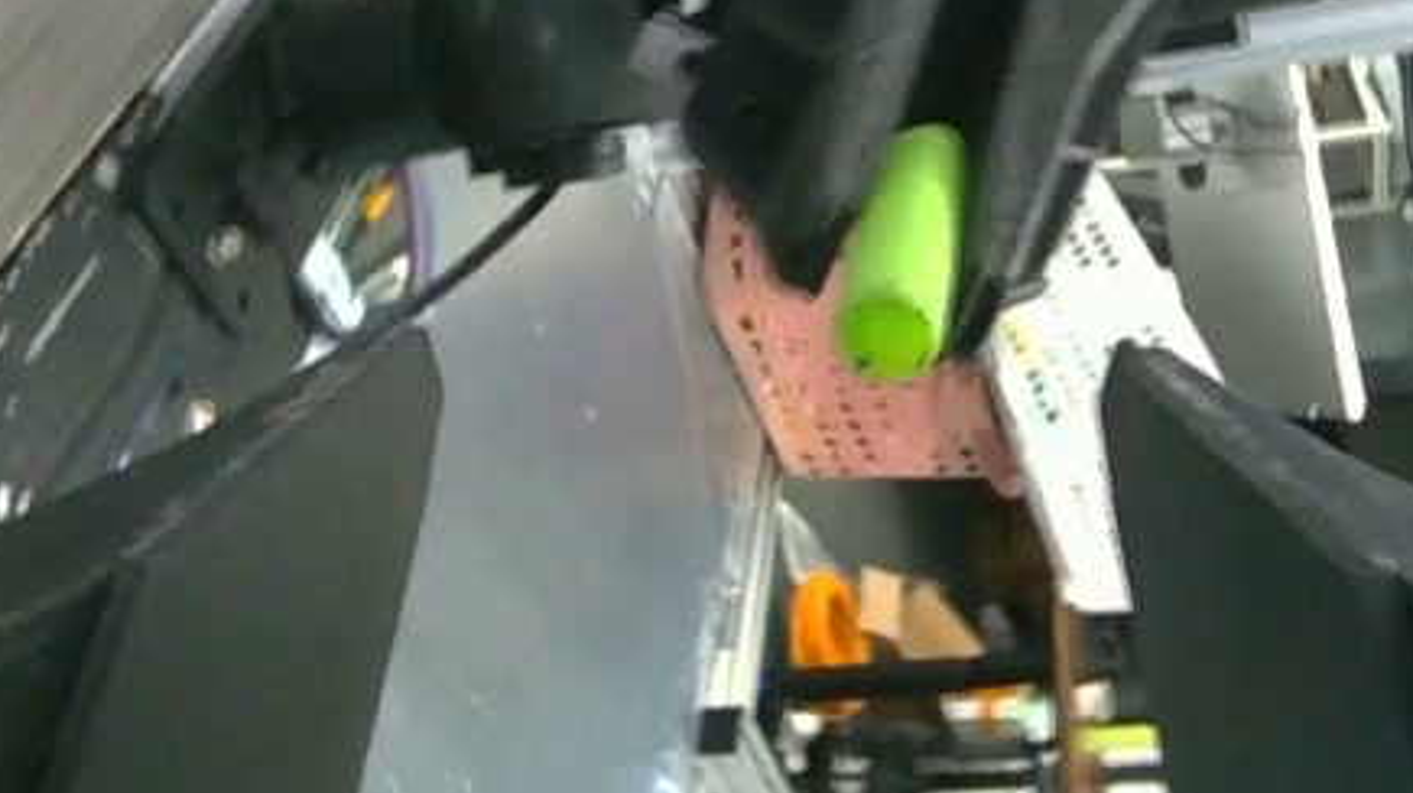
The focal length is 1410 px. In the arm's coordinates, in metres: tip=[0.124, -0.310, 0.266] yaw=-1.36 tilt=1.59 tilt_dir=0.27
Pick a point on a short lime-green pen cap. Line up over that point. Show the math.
Short lime-green pen cap: at (904, 245)
Spot straight below the gripper: (758, 371)
Offset right in the image ≈ -0.008 m, ignoring height (the point only appears right of the landing spot because of the viewpoint)
Offset up in the image ≈ 0.006 m
Image right, in the arm's axes = (cos(yaw), sin(yaw)) = (cos(-1.36), sin(-1.36)) = (0.209, -0.978)
Image up, in the arm's axes = (-sin(yaw), cos(yaw)) = (0.978, 0.209)
Move = offset right × image right + offset up × image up = -0.008 × (0.209, -0.978) + 0.006 × (0.978, 0.209) = (0.004, 0.009) m
Target = tip + move = (0.124, -0.310) + (0.004, 0.009) = (0.128, -0.301) m
Length of the move = √(0.004² + 0.009²) = 0.010 m
Lined up before the move (within 0.02 m)? 0.010 < 0.02, so yes
